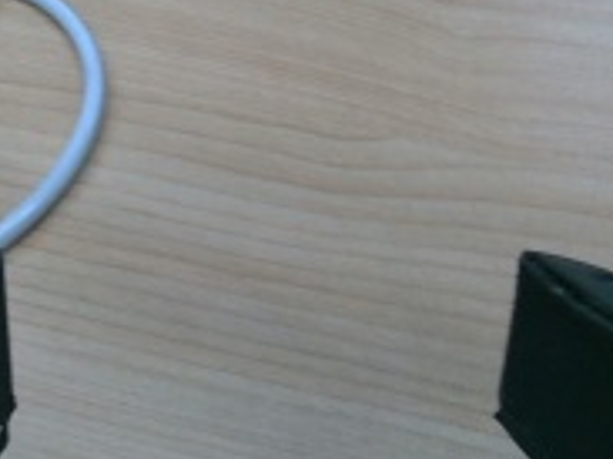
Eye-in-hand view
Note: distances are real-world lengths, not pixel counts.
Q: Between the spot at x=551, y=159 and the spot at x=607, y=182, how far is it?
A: 1.4 cm.
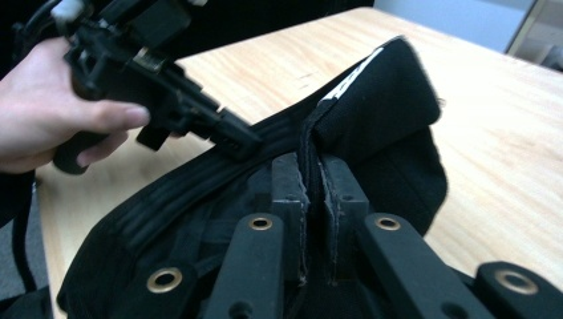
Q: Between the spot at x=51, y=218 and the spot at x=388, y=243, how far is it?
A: 27.0 cm.
